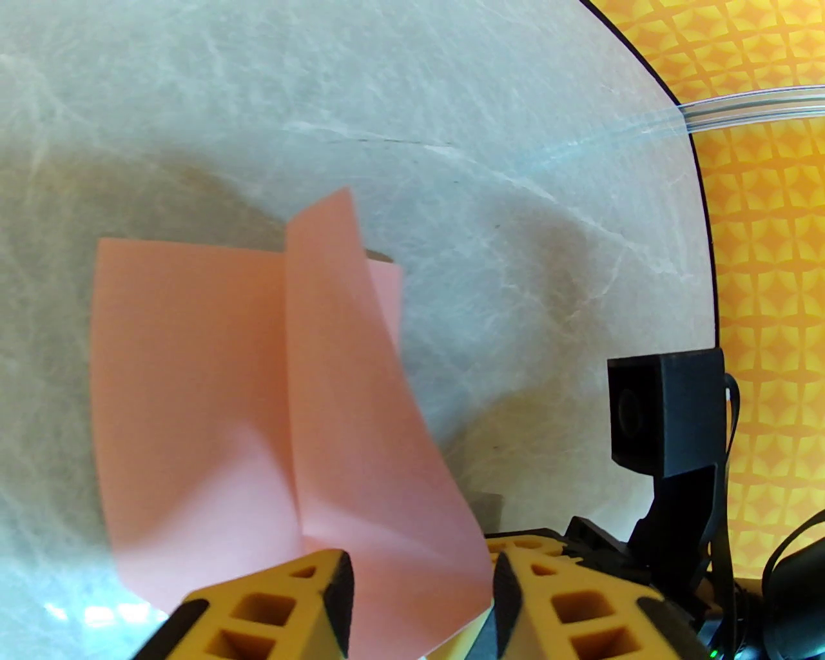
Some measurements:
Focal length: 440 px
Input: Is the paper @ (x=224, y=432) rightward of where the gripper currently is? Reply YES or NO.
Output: NO.
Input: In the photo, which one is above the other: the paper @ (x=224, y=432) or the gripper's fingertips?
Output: The paper @ (x=224, y=432).
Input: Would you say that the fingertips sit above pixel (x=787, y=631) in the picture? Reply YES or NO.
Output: YES.
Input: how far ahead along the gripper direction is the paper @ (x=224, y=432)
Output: About 3 centimetres.
